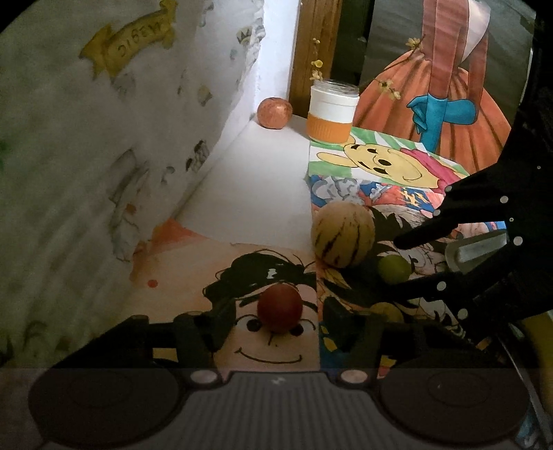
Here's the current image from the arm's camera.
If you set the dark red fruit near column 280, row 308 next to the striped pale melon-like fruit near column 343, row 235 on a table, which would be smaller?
the dark red fruit
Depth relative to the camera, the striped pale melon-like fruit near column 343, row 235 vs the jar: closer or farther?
closer
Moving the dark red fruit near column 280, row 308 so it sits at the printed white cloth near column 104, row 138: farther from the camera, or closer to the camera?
closer
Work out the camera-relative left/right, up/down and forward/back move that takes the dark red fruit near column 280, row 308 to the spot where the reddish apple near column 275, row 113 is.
8 mm to the left, 266 mm up, 265 mm forward
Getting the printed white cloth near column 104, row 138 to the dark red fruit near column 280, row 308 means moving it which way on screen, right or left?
right
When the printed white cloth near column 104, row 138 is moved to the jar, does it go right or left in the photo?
right
